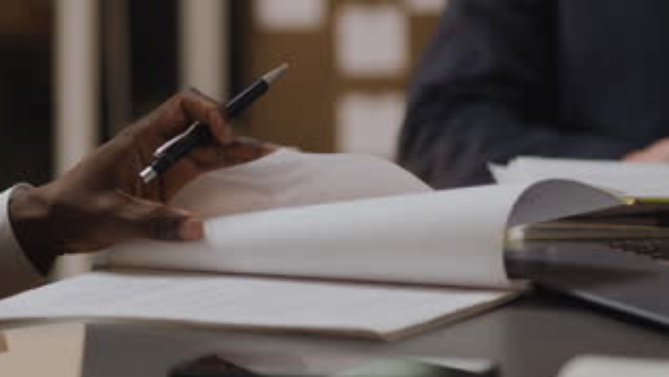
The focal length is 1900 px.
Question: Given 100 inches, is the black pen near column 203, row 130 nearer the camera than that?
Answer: Yes

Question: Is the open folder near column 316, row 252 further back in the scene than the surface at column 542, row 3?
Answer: No

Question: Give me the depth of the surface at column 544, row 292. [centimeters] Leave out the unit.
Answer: 116.1

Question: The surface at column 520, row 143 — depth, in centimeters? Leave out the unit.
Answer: 169.9

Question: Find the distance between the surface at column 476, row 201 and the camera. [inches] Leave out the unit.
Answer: 45.6

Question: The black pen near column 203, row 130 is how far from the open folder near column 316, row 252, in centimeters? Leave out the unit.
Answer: 14.9

